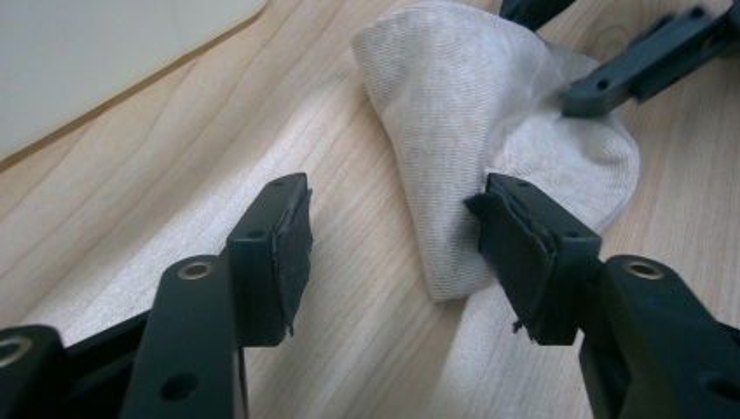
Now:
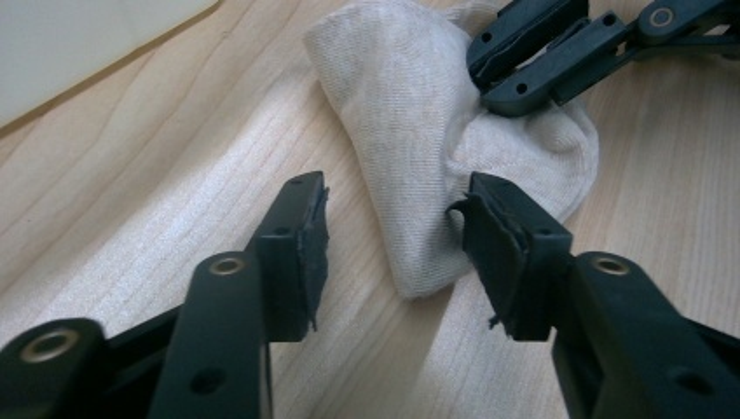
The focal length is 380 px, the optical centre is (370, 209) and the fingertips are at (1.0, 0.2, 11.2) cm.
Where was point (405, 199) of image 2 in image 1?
[441, 204]
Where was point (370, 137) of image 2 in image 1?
[410, 141]
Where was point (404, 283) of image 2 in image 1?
[435, 286]
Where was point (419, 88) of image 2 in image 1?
[462, 95]
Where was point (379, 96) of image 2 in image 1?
[422, 102]
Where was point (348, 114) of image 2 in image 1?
[389, 117]
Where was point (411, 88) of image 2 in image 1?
[454, 95]
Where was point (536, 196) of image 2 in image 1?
[575, 204]
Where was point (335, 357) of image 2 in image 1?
[371, 356]
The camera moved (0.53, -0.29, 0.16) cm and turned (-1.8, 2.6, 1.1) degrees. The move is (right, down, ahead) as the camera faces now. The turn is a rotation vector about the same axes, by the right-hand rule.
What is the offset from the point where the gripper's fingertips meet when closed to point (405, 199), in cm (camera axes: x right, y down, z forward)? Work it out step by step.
In image 1: (441, 204)
Lens distortion: small
Without the rotation = (441, 204) rotated by (1.8, -2.6, -1.1) degrees = (423, 191)
Disparity in x = 423 - 405 = 18 px
Pixels from centre = 423 - 370 = 53 px
Depth = (focal length * move right - pixels from centre * move ahead) / disparity = (380 * 0.53 - 53 * 0.16) / 18 = (201.4 - 8.48) / 18 = 192.92 / 18 = 10.7 cm
Right of the camera = (x - centre x) * depth / focal length = (405 - 370) * 10.7 / 380 = 1.0 cm
Down from the camera = (y - centre y) * depth / focal length = (199 - 209) * 10.7 / 380 = -0.3 cm
Offset = (right, down, depth) - fingertips = (1.0, -0.3, 10.7) - (1.0, 0.2, 11.2) = (0.0, -0.5, -0.5) cm
Between the fingers? yes
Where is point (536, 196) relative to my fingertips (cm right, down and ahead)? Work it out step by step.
In image 1: (575, 204)
Lens distortion: small
Without the rotation = (575, 204) rotated by (1.8, -2.6, -1.1) degrees = (553, 189)
Disparity in x = 553 - 536 = 17 px
Pixels from centre = 553 - 370 = 183 px
Depth = (focal length * move right - pixels from centre * move ahead) / disparity = (380 * 0.53 - 183 * 0.16) / 17 = (201.4 - 29.28) / 17 = 172.12 / 17 = 10.1 cm
Right of the camera = (x - centre x) * depth / focal length = (536 - 370) * 10.1 / 380 = 4.4 cm
Down from the camera = (y - centre y) * depth / focal length = (196 - 209) * 10.1 / 380 = -0.3 cm
Offset = (right, down, depth) - fingertips = (4.4, -0.3, 10.1) - (1.0, 0.2, 11.2) = (3.4, -0.5, -1.1) cm
Between the fingers? maybe
